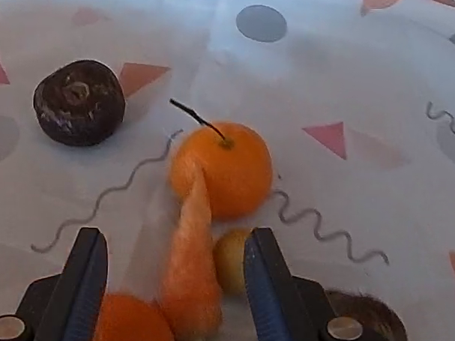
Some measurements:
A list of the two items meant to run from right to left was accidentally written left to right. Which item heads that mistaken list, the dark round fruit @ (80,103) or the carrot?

the dark round fruit

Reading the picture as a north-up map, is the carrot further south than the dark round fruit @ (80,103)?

yes

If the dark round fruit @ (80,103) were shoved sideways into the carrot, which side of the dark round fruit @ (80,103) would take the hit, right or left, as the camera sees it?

right

